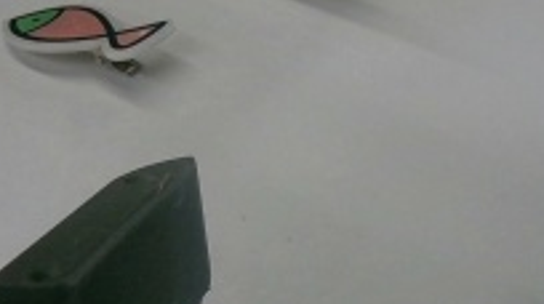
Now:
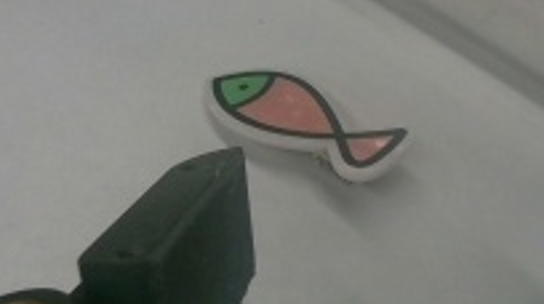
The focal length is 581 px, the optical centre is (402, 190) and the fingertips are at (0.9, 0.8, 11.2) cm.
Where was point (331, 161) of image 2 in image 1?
[103, 52]
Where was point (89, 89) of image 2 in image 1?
out of view
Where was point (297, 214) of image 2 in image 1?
[84, 105]
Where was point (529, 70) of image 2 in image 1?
out of view
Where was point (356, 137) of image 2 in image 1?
[124, 33]
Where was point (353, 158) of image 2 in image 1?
[118, 44]
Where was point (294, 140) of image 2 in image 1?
[74, 44]
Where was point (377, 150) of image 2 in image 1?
[140, 36]
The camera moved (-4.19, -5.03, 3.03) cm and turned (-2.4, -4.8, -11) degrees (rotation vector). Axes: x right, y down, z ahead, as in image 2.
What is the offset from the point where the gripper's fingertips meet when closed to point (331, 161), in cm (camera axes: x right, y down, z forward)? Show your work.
Match in image 1: (103, 52)
Lens distortion: small
With the camera's turn undone = (103, 52) rotated by (2.4, 4.8, 11) degrees = (191, -17)
Shift in y = -17 - 161 = -178 px
Pixels from centre = -17 - 190 = -207 px
Depth = (focal length * move down - pixels from centre * move ahead) / shift = (581 * (-5.03) - (-207) * 3.03) / (-178) = (-2922.43 - (-627.21)) / (-178) = -2295.22 / (-178) = 12.9 cm
Right of the camera = (x - centre x) * depth / focal length = (331 - 402) * 12.9 / 581 = -1.6 cm
Down from the camera = (y - centre y) * depth / focal length = (161 - 190) * 12.9 / 581 = -0.6 cm
Offset = (right, down, depth) - fingertips = (-1.6, -0.6, 12.9) - (0.9, 0.8, 11.2) = (-2.5, -1.4, 1.7) cm
Is that point where the fingertips would close? no
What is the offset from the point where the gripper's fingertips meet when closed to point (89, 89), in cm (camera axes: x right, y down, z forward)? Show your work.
Match in image 1: out of view, so can't triangulate
Estimated depth ≈ 14.6 cm
Right of the camera = (x - centre x) * depth / focal length = (89 - 402) * 14.6 / 581 = -7.9 cm
Down from the camera = (y - centre y) * depth / focal length = (89 - 190) * 14.6 / 581 = -2.5 cm
Offset = (right, down, depth) - fingertips = (-7.9, -2.5, 14.6) - (0.9, 0.8, 11.2) = (-8.8, -3.3, 3.4) cm
Is that point where the fingertips would close? no
